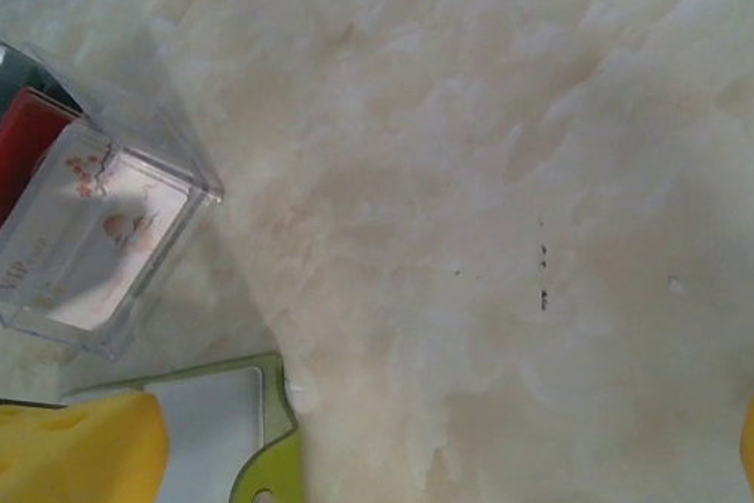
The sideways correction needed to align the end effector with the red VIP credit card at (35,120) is 189mm left.
